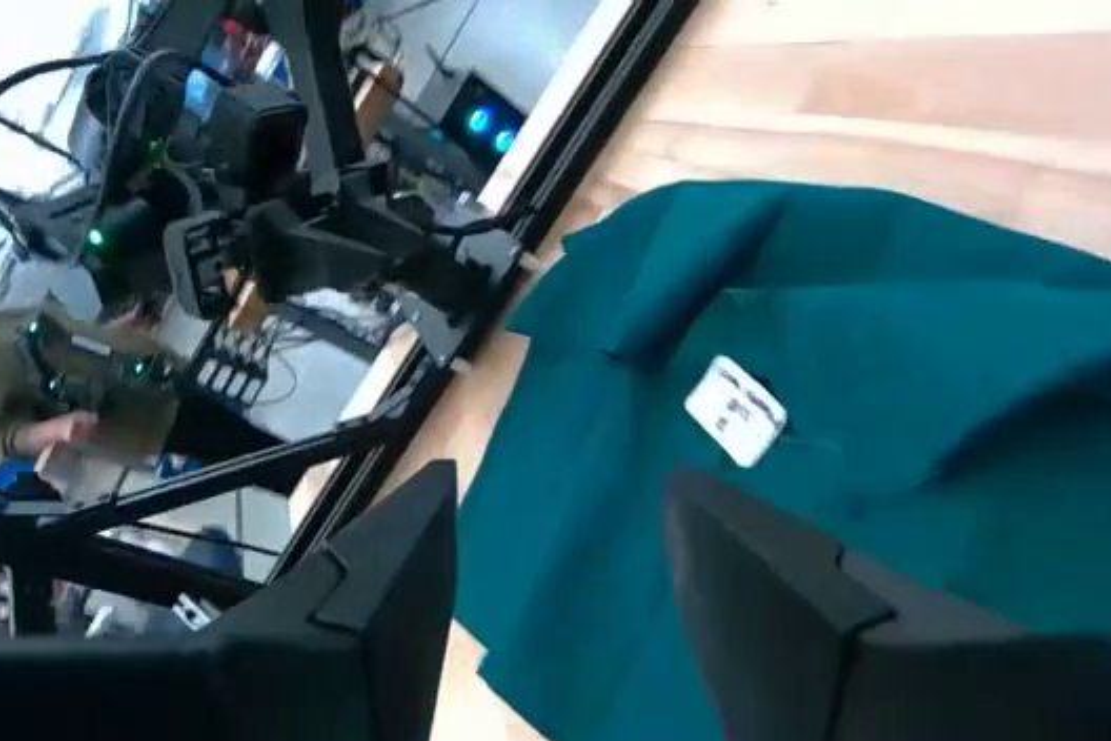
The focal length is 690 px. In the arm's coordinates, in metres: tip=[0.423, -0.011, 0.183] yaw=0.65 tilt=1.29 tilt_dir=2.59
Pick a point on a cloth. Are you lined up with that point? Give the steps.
Cloth: pixel (960, 350)
Spot straight below the gripper: (1056, 725)
Error right in the image ~ 0.035 m, ignoring height (the point only appears left of the landing spot because of the viewpoint)
Error up in the image ~ 0.108 m
Image right, in the arm's axes = (cos(yaw), sin(yaw)) = (cos(0.65), sin(0.65)) = (0.796, 0.605)
Image up, in the arm's axes = (-sin(yaw), cos(yaw)) = (-0.605, 0.796)
Move = error right * image right + error up * image up = 0.035 * (0.796, 0.605) + 0.108 * (-0.605, 0.796) = (-0.037, 0.107) m
New position = tip + move = (0.423, -0.011) + (-0.037, 0.107) = (0.386, 0.096) m
Length of the move = sqrt((-0.037)**2 + 0.107**2) = 0.113 m
Lined up (within 0.02 m)? 0.113 >= 0.02, so no
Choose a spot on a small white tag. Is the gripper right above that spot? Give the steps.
Small white tag: pixel (731, 407)
Spot straight below the gripper: (1056, 725)
Error right in the image ~ -0.067 m
Error up in the image ~ 0.161 m
Image right, in the arm's axes = (cos(yaw), sin(yaw)) = (cos(0.65), sin(0.65)) = (0.796, 0.605)
Image up, in the arm's axes = (-sin(yaw), cos(yaw)) = (-0.605, 0.796)
Move = error right * image right + error up * image up = -0.067 * (0.796, 0.605) + 0.161 * (-0.605, 0.796) = (-0.151, 0.088) m
New position = tip + move = (0.423, -0.011) + (-0.151, 0.088) = (0.272, 0.077) m
Length of the move = sqrt((-0.151)**2 + 0.088**2) = 0.175 m
Lined up (within 0.02 m)? 0.175 >= 0.02, so no
